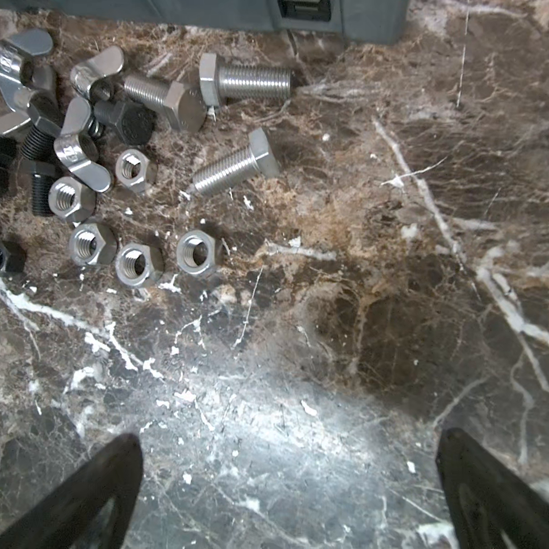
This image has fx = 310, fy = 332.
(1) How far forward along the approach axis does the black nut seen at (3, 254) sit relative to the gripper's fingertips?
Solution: ~4.7 inches.
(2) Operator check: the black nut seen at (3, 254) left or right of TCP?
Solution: Left.
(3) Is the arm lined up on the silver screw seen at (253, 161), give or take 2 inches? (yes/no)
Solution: No.
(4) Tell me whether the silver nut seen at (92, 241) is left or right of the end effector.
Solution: Left.
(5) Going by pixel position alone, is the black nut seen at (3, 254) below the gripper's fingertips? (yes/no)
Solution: No.
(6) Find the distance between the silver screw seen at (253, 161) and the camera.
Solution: ~6.5 inches.
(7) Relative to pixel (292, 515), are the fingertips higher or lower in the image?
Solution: Higher.
